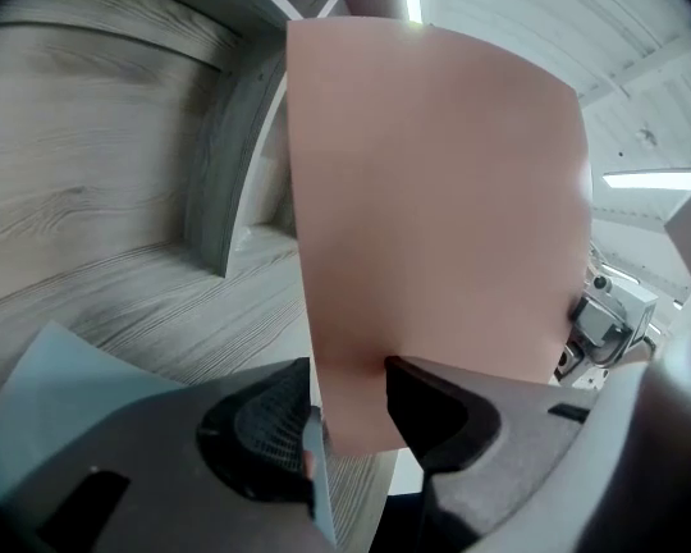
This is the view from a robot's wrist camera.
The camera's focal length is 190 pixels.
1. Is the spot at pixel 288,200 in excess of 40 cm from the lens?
yes
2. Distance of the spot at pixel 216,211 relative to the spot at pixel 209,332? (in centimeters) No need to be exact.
16
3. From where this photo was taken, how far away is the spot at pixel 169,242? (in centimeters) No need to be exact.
26
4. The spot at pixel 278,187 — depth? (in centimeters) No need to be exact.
44
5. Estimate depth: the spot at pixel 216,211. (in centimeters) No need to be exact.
23
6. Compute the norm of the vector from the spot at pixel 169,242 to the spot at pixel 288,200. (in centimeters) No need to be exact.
30
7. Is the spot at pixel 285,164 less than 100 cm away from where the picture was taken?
yes
